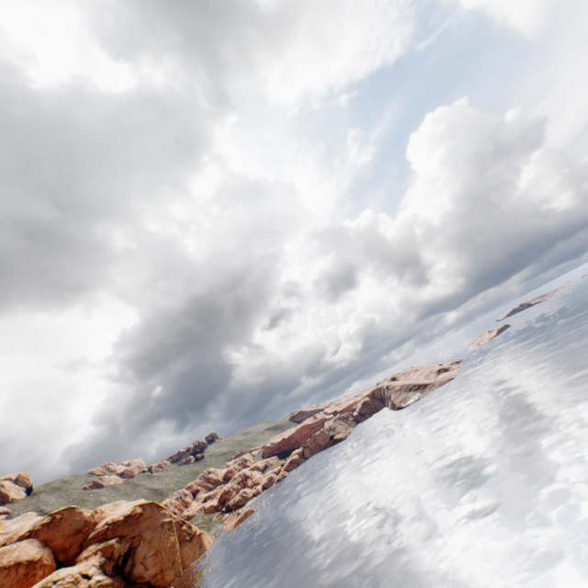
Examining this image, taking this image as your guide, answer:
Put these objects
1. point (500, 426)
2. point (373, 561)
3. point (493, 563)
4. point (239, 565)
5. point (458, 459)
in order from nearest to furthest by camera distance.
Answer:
point (493, 563)
point (373, 561)
point (458, 459)
point (500, 426)
point (239, 565)

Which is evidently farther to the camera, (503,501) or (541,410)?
(541,410)

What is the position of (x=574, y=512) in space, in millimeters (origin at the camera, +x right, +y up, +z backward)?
(27746, -21570, -29062)

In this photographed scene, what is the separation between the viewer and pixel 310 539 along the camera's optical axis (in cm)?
5397

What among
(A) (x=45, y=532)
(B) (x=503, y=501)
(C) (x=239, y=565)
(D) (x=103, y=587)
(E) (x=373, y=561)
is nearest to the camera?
(B) (x=503, y=501)

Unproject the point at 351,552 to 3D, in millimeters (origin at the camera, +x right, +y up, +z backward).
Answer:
(8429, -37964, -43156)

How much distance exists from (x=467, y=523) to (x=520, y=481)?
910cm

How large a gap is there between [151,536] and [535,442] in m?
89.6

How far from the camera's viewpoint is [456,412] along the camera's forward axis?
78312mm

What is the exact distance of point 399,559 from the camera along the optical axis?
119 feet

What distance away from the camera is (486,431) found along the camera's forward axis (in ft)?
189

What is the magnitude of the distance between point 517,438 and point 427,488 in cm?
1690

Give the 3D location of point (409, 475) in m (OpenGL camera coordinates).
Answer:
(22.53, -35.45, -57.44)

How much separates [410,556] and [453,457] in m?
24.5

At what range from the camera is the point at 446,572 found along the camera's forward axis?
30500 mm

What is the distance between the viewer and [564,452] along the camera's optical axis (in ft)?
127

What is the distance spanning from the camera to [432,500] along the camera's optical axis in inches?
1763

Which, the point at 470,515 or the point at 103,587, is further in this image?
the point at 103,587

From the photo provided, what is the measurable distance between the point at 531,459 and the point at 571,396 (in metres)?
20.4

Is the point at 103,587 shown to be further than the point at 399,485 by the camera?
Yes

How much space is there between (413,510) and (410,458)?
2197 cm

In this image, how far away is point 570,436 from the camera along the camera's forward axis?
41.2 meters

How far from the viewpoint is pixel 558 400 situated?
53.7m
